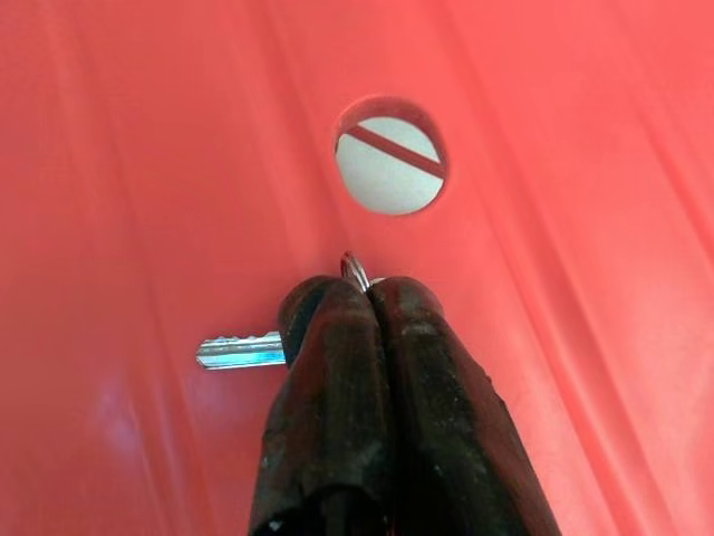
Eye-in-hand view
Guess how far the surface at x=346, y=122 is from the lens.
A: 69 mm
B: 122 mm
B

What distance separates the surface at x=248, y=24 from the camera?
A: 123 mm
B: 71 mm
A

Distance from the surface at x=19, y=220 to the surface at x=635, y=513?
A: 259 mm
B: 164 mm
B

